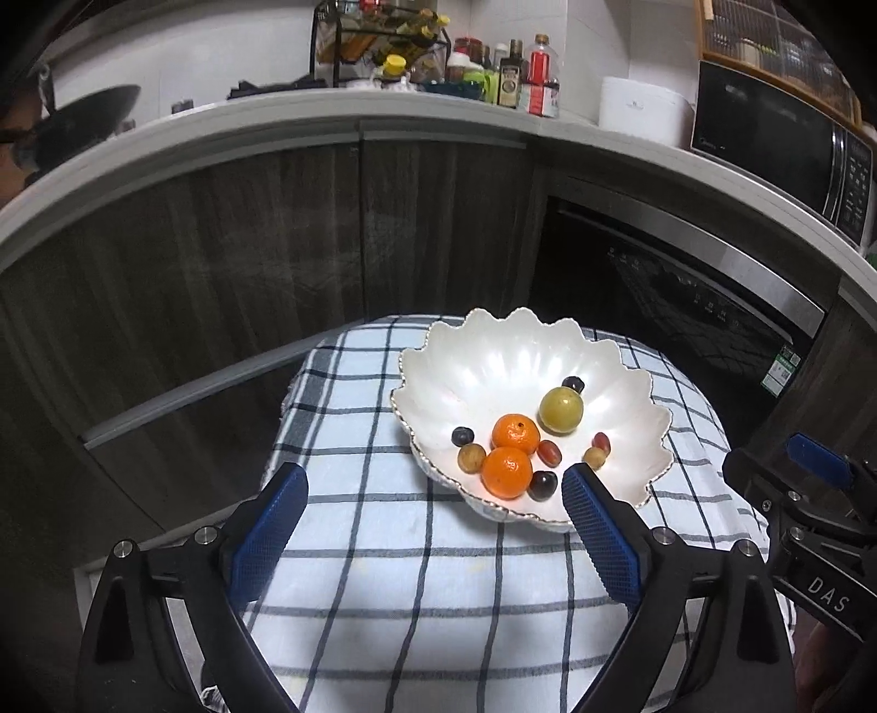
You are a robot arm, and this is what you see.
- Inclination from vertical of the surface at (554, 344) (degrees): 40°
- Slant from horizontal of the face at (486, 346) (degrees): 49°
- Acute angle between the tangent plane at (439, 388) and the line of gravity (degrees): 48°
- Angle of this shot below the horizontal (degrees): 38°
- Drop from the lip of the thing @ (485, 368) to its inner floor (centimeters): 6.2 cm
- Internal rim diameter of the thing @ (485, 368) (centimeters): 27.2 cm
